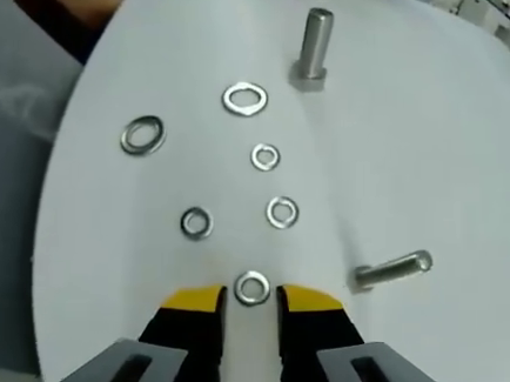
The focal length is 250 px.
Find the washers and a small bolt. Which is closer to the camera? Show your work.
Washers: pixel (229, 99), depth ~ 18.6 cm
Small bolt: pixel (393, 267), depth ~ 8.5 cm
Comparison: 8.5 < 18.6
Closer: small bolt
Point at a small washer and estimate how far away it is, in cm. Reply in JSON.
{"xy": [254, 287], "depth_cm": 12.3}
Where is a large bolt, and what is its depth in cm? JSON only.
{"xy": [311, 44], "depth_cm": 15.9}
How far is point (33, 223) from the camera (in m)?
0.171
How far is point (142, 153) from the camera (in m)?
0.164
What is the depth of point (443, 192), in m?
0.146
